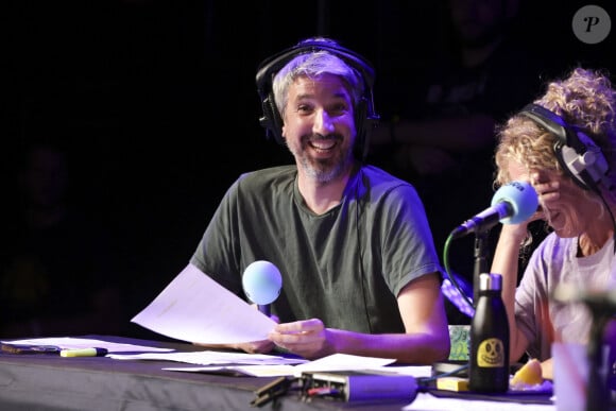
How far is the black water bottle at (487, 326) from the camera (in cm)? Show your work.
Opposite edges: (489, 273), (489, 393)
Physical size across the line of sight ~ 25.0 cm
Size in the image = 393 - 273 = 120 px
Focal length ~ 2670 px
Distance = focal length * physical size / size in the image = 2670 * 25.0 / 120 = 556.2 cm
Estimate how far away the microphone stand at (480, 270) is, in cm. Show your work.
Opposite edges: (477, 231), (475, 310)
Physical size across the line of sight ~ 16.9 cm
Size in the image = sqrt((477 - 475)**2 + (310 - 231)**2) = 79 px
Distance = focal length * physical size / size in the image = 2670 * 16.9 / 79 = 571.2 cm
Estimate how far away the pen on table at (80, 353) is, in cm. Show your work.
Opposite edges: (59, 353), (108, 351)
Physical size across the line of sight ~ 11.3 cm
Size in the image = sqrt((108 - 59)**2 + (353 - 351)**2) = 49 px
Distance = focal length * physical size / size in the image = 2670 * 11.3 / 49 = 615.7 cm
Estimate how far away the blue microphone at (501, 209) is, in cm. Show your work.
Opposite edges: (453, 230), (536, 211)
Physical size across the line of sight ~ 18.1 cm
Size in the image = sqrt((536 - 453)**2 + (230 - 211)**2) = 85 px
Distance = focal length * physical size / size in the image = 2670 * 18.1 / 85 = 568.6 cm
